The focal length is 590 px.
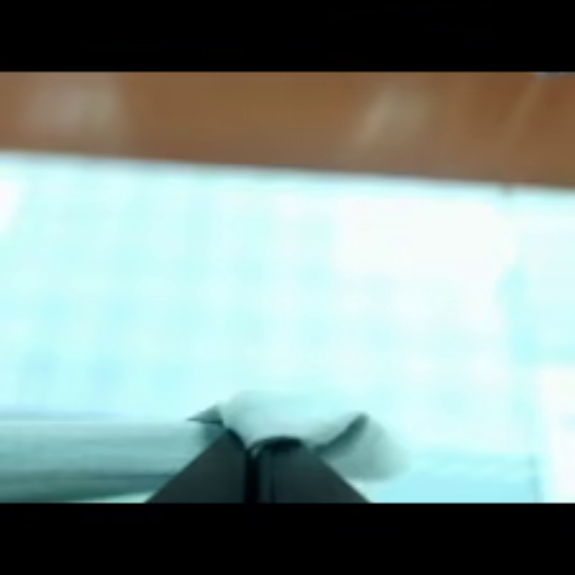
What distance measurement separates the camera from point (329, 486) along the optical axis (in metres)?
0.140

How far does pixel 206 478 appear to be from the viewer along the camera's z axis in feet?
0.470
